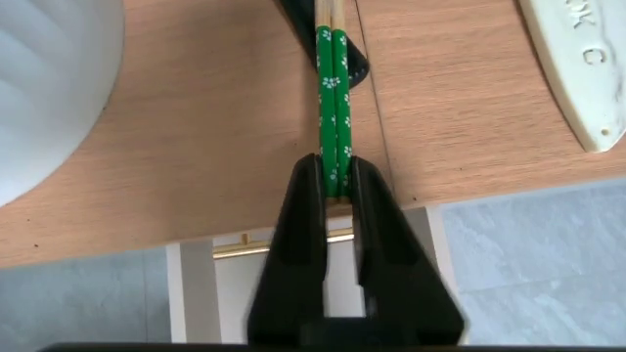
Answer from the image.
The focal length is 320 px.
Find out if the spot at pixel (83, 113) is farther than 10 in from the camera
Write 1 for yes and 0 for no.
0
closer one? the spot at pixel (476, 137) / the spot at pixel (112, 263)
the spot at pixel (476, 137)
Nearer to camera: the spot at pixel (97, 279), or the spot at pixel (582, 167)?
the spot at pixel (582, 167)
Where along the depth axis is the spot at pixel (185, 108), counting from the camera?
5.8 in
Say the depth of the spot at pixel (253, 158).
5.5 in
